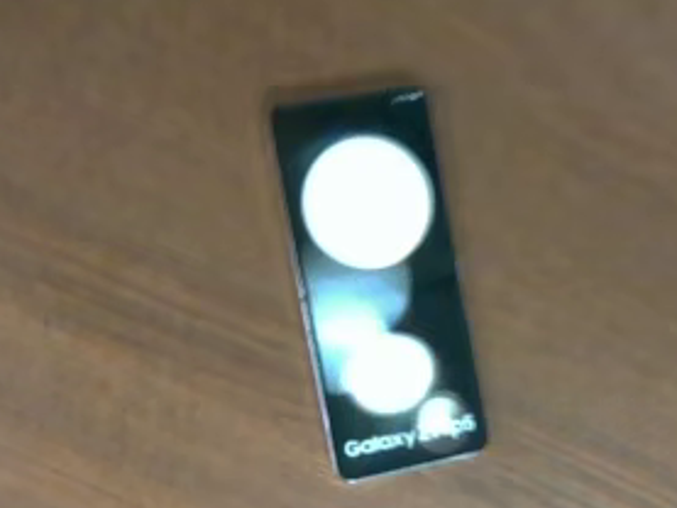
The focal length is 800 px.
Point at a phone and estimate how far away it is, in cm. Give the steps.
Position in the image: (382, 299)
Endpoints: (344, 96), (412, 468)
Apparent size = √((412 - 344)² + (468 - 96)²) = 378 px
Actual size ≈ 16.5 cm
Depth = focal length · actual size / apparent size = 800 · 16.5 / 378 = 34.9 cm
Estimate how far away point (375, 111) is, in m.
0.343
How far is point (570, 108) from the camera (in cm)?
36.2
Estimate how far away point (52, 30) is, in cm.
32.2
